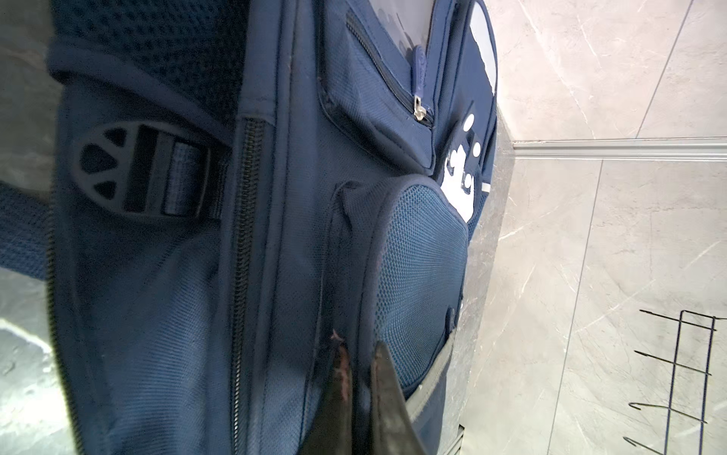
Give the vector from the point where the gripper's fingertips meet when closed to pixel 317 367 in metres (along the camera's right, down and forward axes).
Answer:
(-0.017, 0.004, 0.006)

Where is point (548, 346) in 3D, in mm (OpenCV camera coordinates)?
(447, 292, 614)

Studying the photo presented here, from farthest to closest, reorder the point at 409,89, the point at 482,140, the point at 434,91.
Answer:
1. the point at 482,140
2. the point at 434,91
3. the point at 409,89

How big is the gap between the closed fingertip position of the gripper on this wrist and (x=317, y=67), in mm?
107

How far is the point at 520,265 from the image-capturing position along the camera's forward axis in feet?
2.219

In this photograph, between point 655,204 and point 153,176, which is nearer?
point 153,176

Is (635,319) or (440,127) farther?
(635,319)

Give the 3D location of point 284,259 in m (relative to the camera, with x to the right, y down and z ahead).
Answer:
(-0.029, 0.014, 0.093)

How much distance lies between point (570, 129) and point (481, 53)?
0.505 m

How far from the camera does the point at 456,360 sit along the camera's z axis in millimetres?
555

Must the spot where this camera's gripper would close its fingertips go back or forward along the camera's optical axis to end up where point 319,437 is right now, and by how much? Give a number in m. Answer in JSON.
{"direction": "back", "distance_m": 0.039}

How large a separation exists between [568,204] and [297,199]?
2.522ft

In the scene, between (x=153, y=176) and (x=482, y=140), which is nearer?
(x=153, y=176)

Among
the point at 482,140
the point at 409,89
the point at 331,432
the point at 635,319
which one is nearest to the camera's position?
the point at 331,432

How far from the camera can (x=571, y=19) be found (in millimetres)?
350

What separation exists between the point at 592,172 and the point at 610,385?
446mm

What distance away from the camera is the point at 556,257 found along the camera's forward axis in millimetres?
636

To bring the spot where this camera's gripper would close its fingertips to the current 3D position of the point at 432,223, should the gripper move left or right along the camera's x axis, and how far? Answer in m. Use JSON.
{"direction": "right", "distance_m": 0.034}

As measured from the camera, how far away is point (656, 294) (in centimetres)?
52.3

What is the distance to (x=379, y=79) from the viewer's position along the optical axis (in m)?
0.129

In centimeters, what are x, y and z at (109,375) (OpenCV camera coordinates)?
(-9.3, 5.4, 9.3)

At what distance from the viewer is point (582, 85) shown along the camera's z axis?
0.453 meters

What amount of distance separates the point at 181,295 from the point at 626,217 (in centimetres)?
81.7

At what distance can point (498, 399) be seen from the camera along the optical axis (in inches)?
25.74

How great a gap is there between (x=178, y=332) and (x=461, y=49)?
257 mm

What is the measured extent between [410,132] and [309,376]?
0.135 meters

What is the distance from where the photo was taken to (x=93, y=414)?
9.0 centimetres
